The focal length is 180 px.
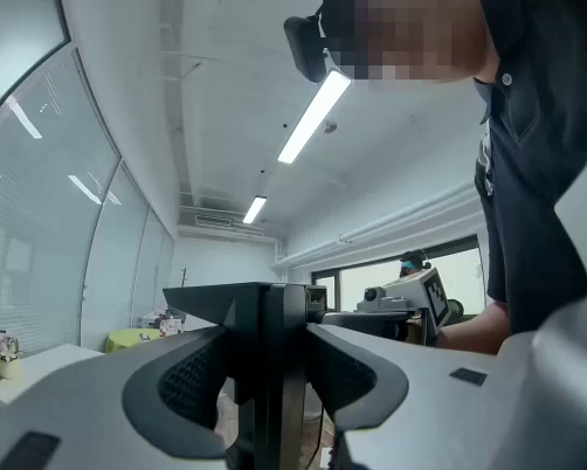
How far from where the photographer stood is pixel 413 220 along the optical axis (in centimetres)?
175.8

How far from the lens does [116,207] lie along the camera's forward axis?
111.4 centimetres

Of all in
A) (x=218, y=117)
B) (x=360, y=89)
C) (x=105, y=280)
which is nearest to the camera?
(x=105, y=280)

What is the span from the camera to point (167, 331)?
145.5cm

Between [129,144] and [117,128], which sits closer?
[117,128]

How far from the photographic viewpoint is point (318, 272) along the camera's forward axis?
4.095 m

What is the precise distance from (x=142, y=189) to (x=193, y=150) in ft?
3.508

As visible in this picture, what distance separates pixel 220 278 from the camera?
4073mm

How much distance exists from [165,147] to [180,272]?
2.905m

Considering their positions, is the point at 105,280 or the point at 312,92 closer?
the point at 105,280

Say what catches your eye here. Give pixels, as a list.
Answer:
- black upright bar [283, 350]

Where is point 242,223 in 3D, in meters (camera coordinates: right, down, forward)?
(-1.273, -0.286, 4.298)

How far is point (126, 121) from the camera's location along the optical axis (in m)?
0.943

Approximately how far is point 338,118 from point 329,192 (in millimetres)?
1528

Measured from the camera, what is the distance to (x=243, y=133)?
2254 mm

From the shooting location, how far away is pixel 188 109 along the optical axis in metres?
1.659

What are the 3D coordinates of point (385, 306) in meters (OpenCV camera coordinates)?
(0.115, 0.087, 0.202)

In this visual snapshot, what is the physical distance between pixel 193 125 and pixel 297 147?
4.715ft
